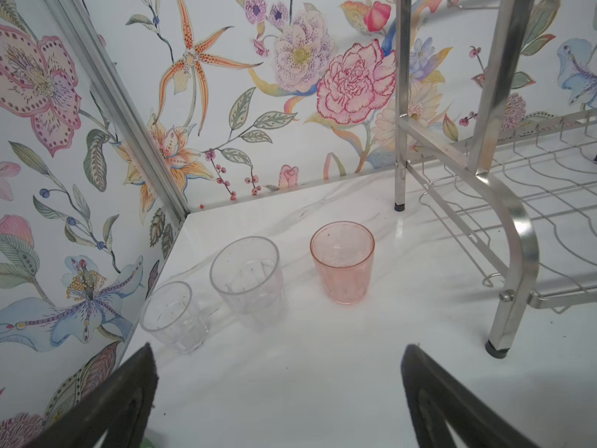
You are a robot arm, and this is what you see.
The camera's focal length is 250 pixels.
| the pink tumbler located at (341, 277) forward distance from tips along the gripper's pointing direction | 15.9 centimeters |
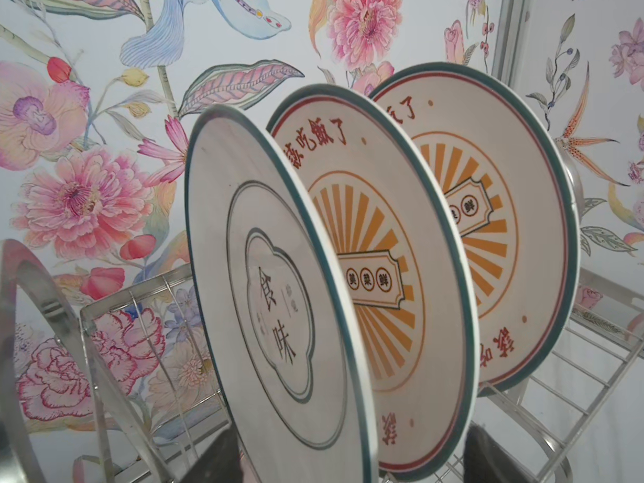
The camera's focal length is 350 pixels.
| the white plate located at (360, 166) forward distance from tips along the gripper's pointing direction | 10.5 centimeters |
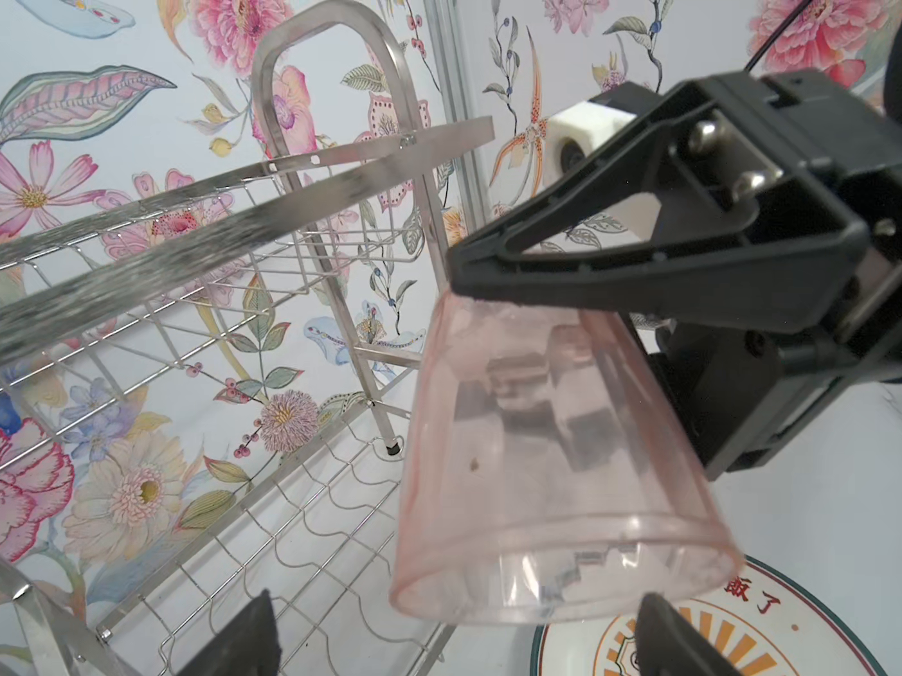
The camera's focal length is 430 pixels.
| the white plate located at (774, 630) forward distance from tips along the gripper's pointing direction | 12.4 centimeters |
